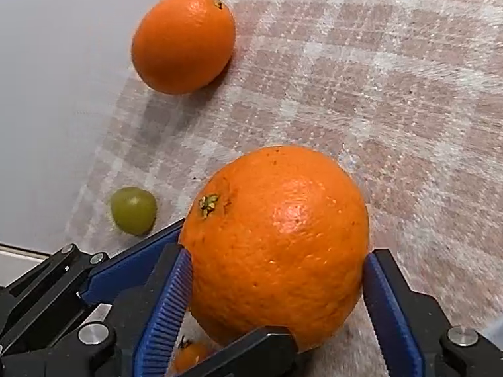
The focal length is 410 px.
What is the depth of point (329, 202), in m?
0.116
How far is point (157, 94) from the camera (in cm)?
32.2
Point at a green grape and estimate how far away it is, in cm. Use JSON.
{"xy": [132, 205], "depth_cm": 26.3}
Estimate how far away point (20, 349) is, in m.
0.124
